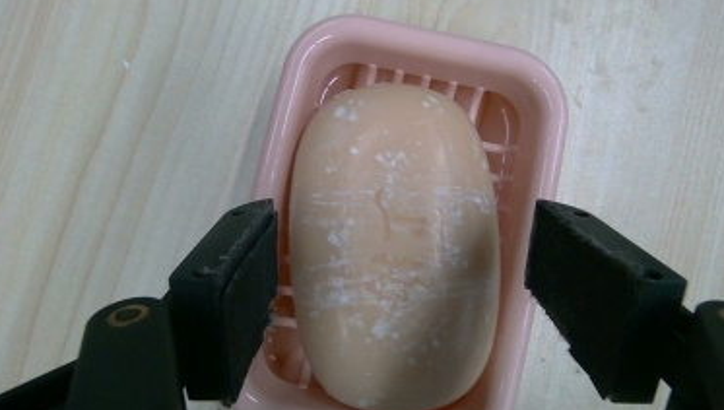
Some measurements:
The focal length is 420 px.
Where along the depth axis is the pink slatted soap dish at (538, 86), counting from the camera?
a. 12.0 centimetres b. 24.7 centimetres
a. 12.0 centimetres
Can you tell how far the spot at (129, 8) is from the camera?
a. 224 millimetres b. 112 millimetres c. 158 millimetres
c. 158 millimetres
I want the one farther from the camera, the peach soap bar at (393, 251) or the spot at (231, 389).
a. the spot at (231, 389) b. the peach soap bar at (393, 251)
b. the peach soap bar at (393, 251)
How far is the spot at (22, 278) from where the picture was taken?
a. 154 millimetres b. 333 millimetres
a. 154 millimetres
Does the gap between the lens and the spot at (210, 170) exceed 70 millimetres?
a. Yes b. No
a. Yes
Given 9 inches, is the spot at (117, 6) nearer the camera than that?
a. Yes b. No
a. Yes
